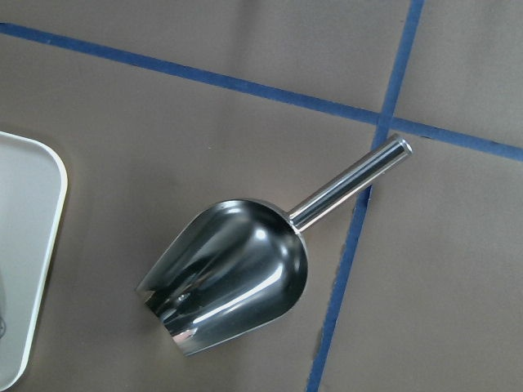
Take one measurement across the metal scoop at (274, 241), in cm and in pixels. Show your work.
True size ≈ 23.5 cm
Edge pixels: (158, 317), (409, 155)
Size in the image = √((409 − 158)² + (317 − 155)²) = 299 px
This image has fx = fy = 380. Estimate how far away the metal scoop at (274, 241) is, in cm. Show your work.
Distance from the camera = focal length × true size / size in the image = 380 × 23.5 / 299 = 29.9 cm
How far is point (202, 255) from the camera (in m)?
0.292
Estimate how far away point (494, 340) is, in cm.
30.9
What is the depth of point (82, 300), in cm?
32.8
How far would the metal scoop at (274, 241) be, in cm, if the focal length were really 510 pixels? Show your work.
Distance from the camera = focal length × true size / size in the image = 510 × 23.5 / 299 = 40.1 cm
